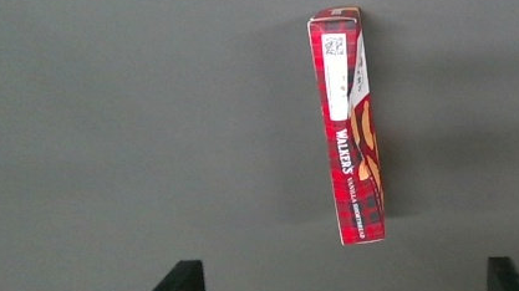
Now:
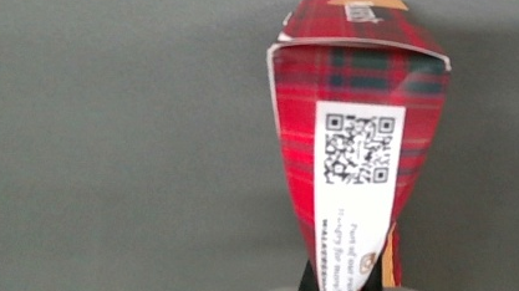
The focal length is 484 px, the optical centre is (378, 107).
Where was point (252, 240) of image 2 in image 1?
[302, 119]
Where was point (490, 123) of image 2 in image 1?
[408, 57]
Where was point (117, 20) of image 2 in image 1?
[242, 19]
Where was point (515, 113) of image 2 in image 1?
[419, 51]
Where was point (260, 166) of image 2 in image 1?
[305, 81]
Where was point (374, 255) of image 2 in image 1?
[345, 80]
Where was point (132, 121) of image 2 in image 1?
[248, 63]
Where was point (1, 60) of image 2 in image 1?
[193, 39]
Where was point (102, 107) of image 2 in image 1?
[235, 57]
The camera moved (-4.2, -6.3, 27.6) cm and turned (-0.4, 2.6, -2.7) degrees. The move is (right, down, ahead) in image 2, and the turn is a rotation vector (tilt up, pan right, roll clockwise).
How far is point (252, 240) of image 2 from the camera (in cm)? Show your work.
Match in image 1: (302, 119)
Lens distortion: small
With the camera's turn undone = (302, 119) rotated by (0.4, -2.6, 2.7) degrees = (279, 112)
Shift in y = 112 − 240 = -128 px
Pixels from centre = 112 − 107 = 5 px
Depth = (focal length × move down − pixels from centre × move ahead) ÷ shift = (484 × (-6.3) − 5 × 27.6) ÷ (-128) = (-3049.2 − 138) ÷ (-128) = -3187.2 ÷ (-128) = 24.9 cm
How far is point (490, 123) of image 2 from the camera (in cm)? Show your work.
Match in image 1: (408, 57)
Lens distortion: small
With the camera's turn undone = (408, 57) rotated by (0.4, -2.6, 2.7) degrees = (388, 55)
Shift in x = 388 − 490 = -102 px
Pixels from centre = 388 − 378 = 10 px
Depth = (focal length × move right − pixels from centre × move ahead) ÷ shift = (484 × (-4.2) − 10 × 27.6) ÷ (-102) = (-2032.8 − 276) ÷ (-102) = -2308.8 ÷ (-102) = 22.6 cm
